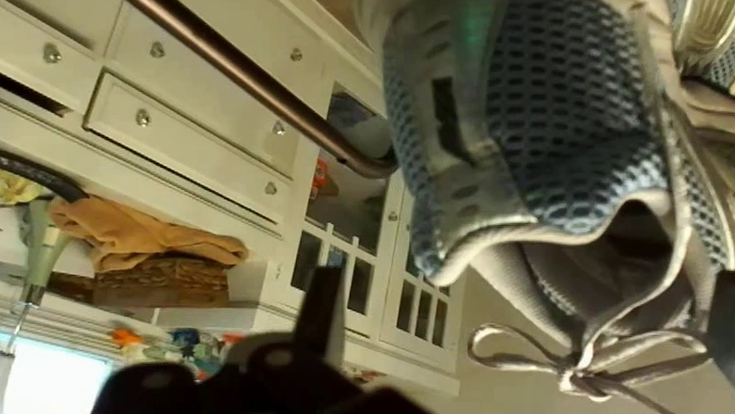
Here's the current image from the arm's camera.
Q: From where this photo was taken, how far away is the spot at pixel (25, 371)?
A: About 1.90m from the camera.
Q: depth from camera for the spot at pixel (146, 240)
A: Maybe 1.71m.
Q: From this vantage point, how far off is the spot at pixel (467, 25)?
A: Depth: 0.15m.
